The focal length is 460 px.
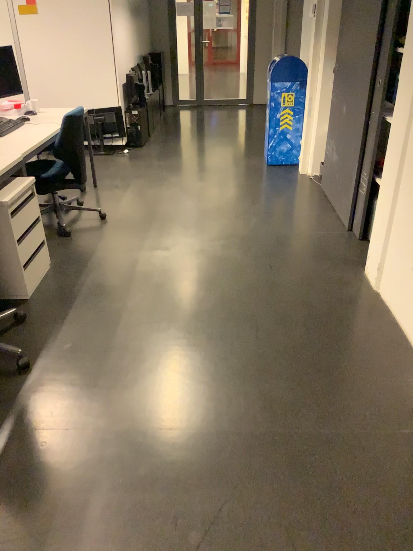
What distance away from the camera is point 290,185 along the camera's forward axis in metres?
4.45

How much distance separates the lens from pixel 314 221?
3.68 metres

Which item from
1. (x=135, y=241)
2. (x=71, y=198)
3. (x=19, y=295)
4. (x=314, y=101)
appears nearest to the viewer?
(x=19, y=295)

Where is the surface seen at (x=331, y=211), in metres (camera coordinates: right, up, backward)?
(1.06, 0.49, -3.86)

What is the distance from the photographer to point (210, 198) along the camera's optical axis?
4.16m

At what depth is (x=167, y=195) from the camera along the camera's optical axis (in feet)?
13.8

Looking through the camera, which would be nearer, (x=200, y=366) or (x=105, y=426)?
(x=105, y=426)

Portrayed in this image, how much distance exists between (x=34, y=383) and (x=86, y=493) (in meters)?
0.65

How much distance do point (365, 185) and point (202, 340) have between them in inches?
69.3

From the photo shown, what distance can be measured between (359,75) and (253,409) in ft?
8.23

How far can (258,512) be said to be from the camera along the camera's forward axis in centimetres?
153

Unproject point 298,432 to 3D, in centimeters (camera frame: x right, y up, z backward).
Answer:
(37, -65, -181)

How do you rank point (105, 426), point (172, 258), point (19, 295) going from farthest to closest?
1. point (172, 258)
2. point (19, 295)
3. point (105, 426)

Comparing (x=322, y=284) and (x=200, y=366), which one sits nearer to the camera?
(x=200, y=366)

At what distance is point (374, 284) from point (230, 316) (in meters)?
0.93

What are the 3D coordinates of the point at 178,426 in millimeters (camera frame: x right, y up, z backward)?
(-109, -633, -1851)

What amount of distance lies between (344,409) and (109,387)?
1020 millimetres

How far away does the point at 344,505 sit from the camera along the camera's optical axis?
154 centimetres

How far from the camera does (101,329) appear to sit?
2.44 m

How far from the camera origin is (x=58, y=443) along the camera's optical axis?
178 centimetres

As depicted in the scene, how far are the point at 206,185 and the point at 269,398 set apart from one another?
2847 mm

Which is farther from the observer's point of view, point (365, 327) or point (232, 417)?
point (365, 327)

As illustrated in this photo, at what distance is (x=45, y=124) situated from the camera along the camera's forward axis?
3590 mm
